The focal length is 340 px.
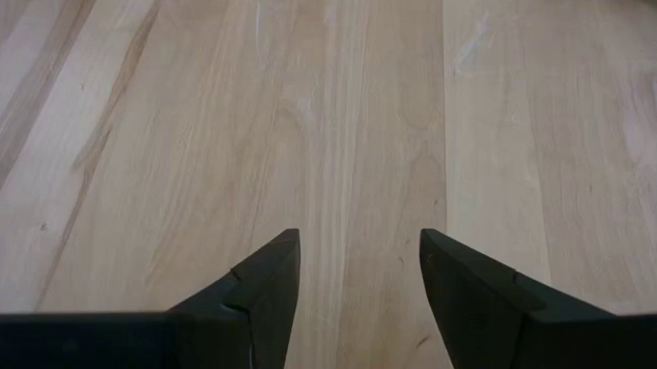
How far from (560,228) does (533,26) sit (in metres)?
0.131

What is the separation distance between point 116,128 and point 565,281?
0.244 m

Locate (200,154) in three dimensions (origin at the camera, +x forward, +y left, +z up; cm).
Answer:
(18.1, 6.9, 1.6)

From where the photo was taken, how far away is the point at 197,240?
0.163 m

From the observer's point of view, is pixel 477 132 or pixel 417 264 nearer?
pixel 417 264

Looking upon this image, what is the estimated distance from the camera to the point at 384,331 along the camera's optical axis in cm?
14.5

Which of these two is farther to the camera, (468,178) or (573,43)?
(573,43)

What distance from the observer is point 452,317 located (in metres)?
0.083

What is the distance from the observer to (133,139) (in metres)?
0.186

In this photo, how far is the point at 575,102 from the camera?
0.610 feet

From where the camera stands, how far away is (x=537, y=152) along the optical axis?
17.5cm

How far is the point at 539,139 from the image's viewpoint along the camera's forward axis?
17.8 cm

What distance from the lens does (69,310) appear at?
15.2cm

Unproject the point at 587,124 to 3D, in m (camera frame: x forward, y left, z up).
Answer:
(0.180, -0.141, 0.033)

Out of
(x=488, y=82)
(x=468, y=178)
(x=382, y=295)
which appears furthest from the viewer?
(x=488, y=82)

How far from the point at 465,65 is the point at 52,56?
0.259m

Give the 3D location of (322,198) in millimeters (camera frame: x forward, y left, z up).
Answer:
(169, 3, -7)

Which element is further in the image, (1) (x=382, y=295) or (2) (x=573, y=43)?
(2) (x=573, y=43)

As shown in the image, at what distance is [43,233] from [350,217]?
0.155 meters

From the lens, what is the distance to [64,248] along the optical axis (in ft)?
0.536

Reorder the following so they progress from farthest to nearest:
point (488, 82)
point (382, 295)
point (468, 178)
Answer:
point (488, 82) → point (468, 178) → point (382, 295)

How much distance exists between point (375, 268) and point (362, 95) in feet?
0.320

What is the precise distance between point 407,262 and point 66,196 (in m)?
0.178
